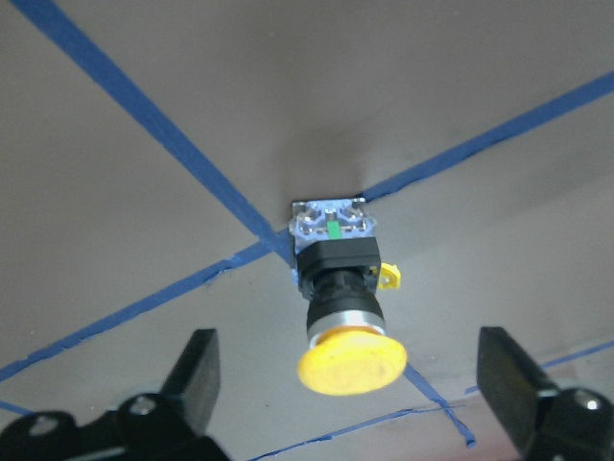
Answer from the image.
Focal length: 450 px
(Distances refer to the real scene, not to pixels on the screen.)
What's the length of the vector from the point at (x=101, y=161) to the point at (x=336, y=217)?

Around 3.7 inches, point to point.

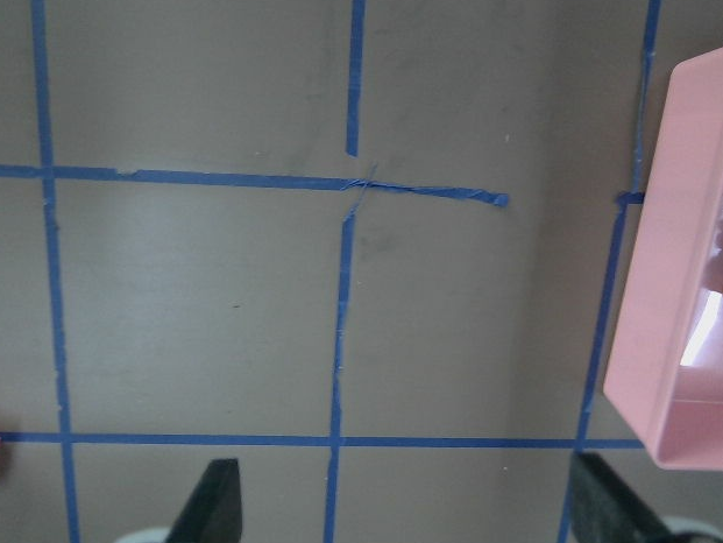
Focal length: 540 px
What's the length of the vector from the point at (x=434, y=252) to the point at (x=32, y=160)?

Around 13.1 inches, point to point.

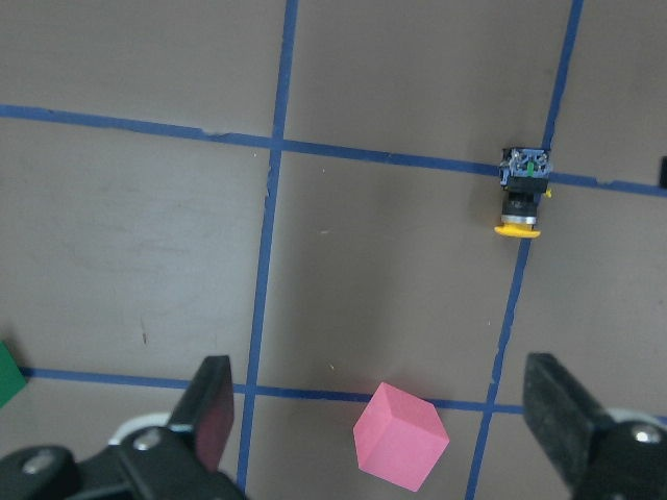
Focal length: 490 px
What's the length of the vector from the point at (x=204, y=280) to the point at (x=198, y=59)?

Around 7.5 inches, point to point.

